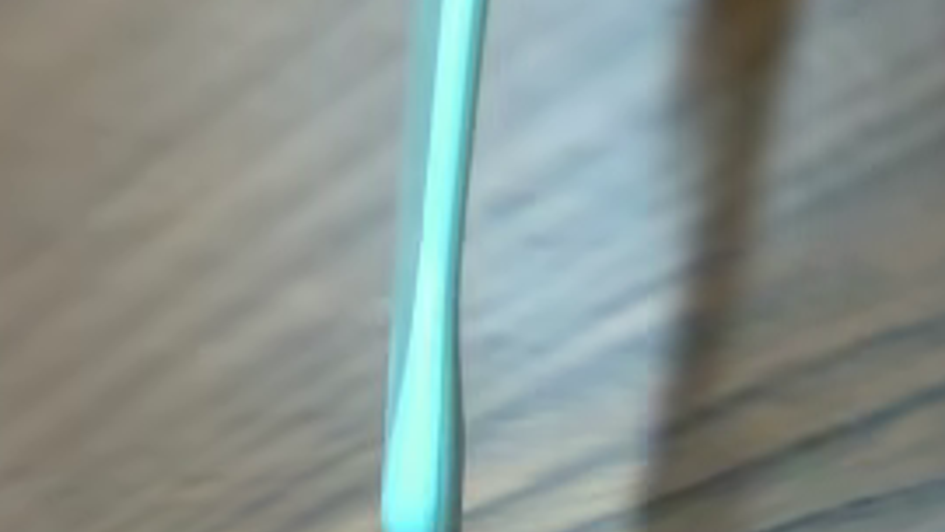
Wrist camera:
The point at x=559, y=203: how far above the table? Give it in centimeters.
0
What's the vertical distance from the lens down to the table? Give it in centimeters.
16
